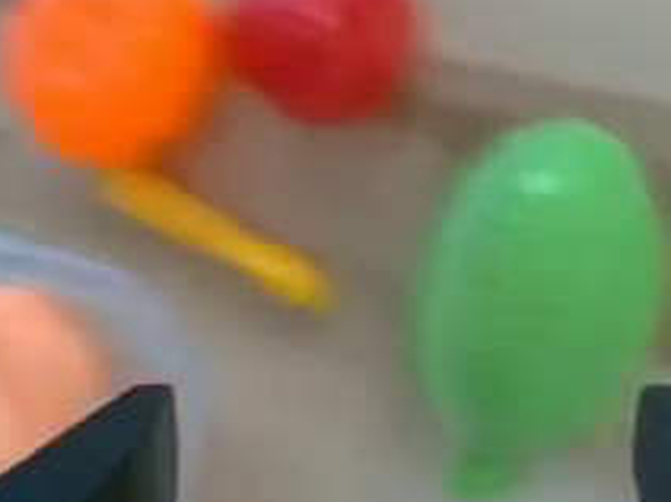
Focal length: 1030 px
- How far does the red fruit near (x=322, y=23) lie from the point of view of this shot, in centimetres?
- 21.8 cm or so.
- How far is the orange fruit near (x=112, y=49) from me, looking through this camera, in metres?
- It's about 0.235 m away.
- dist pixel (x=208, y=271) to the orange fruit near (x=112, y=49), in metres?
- 0.062 m
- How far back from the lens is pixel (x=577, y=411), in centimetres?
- Estimated at 20.7 cm.
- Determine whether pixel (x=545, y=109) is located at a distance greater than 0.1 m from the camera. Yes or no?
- Yes.
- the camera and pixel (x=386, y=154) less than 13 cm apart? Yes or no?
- No.
